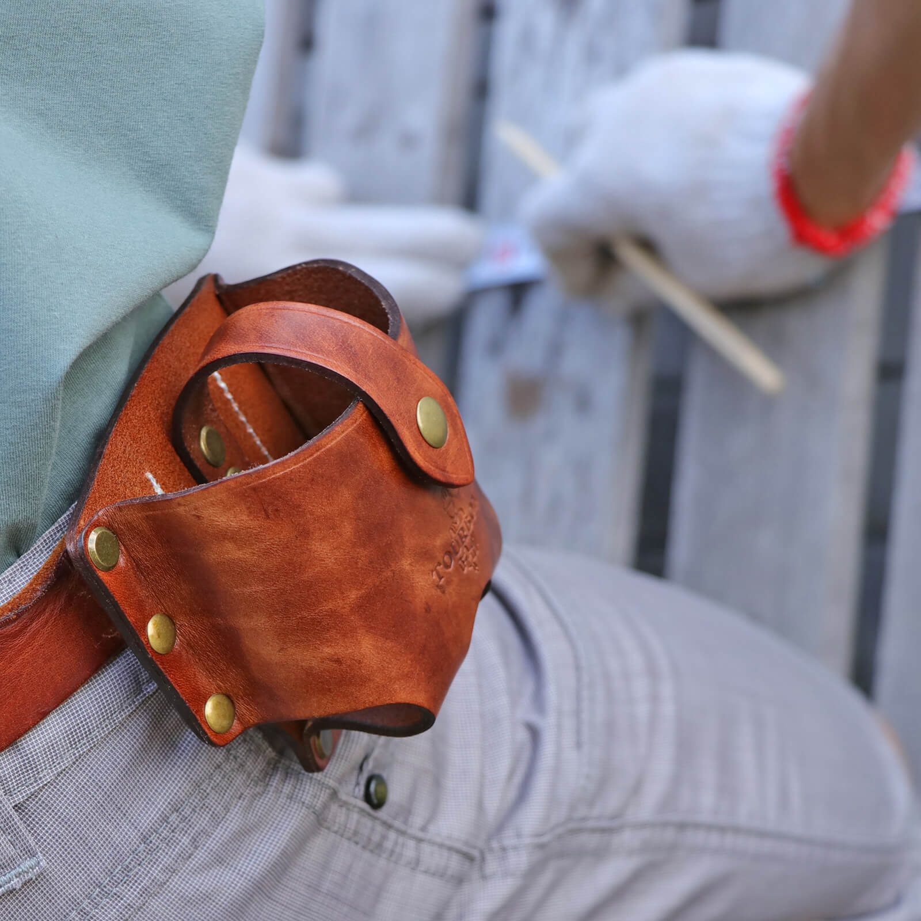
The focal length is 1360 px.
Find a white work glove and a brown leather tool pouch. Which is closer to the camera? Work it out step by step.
White work glove: at (335, 229), depth ≈ 74.1 cm
Brown leather tool pouch: at (288, 515), depth ≈ 33.9 cm
Comparison: 33.9 < 74.1
Closer to the camera: brown leather tool pouch
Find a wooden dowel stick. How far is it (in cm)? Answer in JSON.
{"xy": [664, 282], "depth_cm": 65.8}
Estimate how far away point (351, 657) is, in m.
0.349
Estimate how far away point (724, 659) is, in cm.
48.0
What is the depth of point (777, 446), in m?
0.655
